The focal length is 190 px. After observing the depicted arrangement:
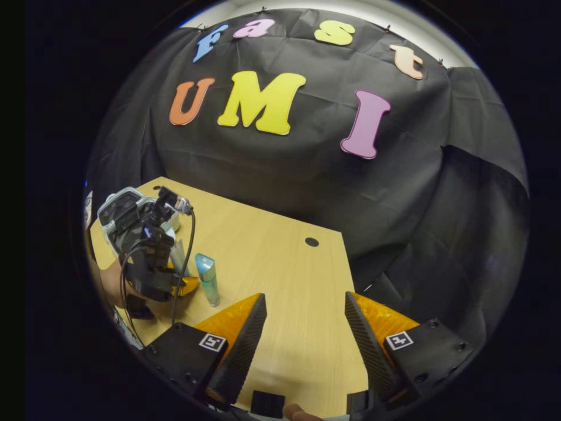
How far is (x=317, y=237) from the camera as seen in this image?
2.529 ft

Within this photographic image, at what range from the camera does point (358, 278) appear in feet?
3.358

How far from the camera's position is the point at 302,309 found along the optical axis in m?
0.425

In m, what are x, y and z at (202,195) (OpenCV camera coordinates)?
(-0.374, -0.087, 0.867)

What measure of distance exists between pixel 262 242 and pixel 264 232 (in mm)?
68

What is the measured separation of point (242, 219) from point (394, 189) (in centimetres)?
70.0

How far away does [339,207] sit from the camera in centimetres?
84.5

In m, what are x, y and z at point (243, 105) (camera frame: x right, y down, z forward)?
(-0.170, -0.510, 0.701)

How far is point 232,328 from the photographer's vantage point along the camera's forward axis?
9.0 centimetres

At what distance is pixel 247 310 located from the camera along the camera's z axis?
0.115 metres

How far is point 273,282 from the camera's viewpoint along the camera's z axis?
0.497 m

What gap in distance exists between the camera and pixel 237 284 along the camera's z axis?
0.460 metres

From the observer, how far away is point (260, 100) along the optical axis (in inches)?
26.88

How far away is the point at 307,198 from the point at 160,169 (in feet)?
2.626

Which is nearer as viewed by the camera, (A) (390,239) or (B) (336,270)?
(B) (336,270)

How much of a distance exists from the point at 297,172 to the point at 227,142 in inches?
13.68

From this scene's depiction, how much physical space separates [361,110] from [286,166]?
1.369 ft

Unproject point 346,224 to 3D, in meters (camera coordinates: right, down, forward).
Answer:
(0.317, 0.070, 0.879)

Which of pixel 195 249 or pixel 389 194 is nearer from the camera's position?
pixel 195 249

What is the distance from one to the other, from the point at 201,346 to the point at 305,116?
31.90 inches
